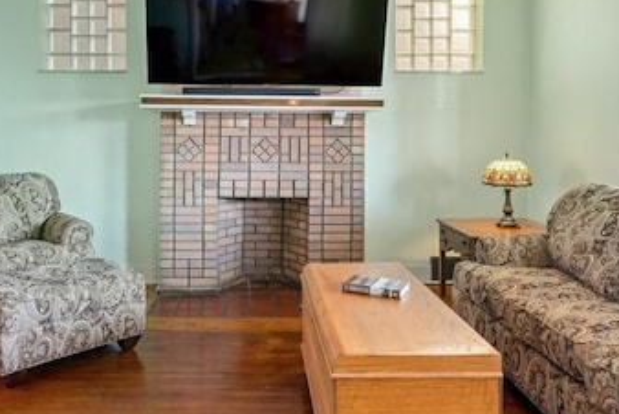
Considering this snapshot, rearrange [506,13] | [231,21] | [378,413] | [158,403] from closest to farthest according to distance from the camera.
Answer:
1. [378,413]
2. [158,403]
3. [231,21]
4. [506,13]

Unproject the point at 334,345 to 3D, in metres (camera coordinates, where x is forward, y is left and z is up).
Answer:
(1.80, -0.07, -0.41)

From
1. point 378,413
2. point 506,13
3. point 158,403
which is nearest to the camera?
point 378,413

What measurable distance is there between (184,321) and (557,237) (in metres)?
2.16

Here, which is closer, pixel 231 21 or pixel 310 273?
pixel 310 273

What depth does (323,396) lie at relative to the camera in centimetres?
207

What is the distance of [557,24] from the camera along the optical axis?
4.08 metres

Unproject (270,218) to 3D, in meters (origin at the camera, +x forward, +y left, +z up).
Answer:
(4.61, 0.33, -0.09)

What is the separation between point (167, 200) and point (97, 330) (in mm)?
1446

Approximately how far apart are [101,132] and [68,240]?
1102mm

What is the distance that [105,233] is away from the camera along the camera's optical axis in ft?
14.1

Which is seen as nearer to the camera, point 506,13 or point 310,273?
point 310,273

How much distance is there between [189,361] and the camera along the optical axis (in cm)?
294

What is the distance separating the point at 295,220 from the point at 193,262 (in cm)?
86

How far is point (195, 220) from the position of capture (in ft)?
13.6

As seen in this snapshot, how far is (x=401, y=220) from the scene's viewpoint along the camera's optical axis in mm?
4522

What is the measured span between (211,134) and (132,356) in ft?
5.74

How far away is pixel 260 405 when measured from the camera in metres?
2.51

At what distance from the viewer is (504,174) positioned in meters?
3.65

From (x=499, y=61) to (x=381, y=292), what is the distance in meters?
2.85

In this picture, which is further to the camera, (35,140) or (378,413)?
(35,140)

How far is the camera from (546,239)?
320cm

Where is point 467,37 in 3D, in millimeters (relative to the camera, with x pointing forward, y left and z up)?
(4438, -1208, 1319)
